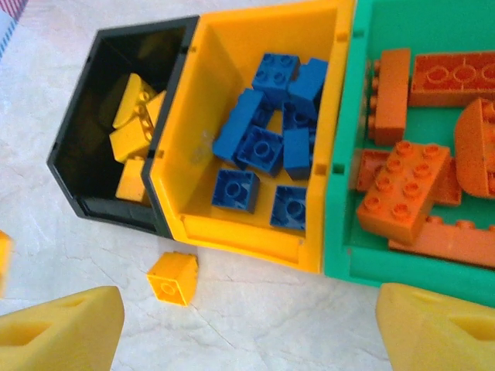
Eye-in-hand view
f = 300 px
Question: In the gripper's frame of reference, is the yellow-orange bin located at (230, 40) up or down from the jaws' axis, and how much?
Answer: It's 7.0 centimetres up.

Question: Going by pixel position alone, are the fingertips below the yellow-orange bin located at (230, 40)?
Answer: Yes.

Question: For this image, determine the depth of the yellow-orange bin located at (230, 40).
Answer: It's 25.1 centimetres away.

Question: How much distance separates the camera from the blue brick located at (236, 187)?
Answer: Roughly 25.4 centimetres.

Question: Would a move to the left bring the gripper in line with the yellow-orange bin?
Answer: Yes

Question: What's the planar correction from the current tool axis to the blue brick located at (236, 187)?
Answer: It's 0.9 centimetres left and 4.0 centimetres down in the gripper's frame.

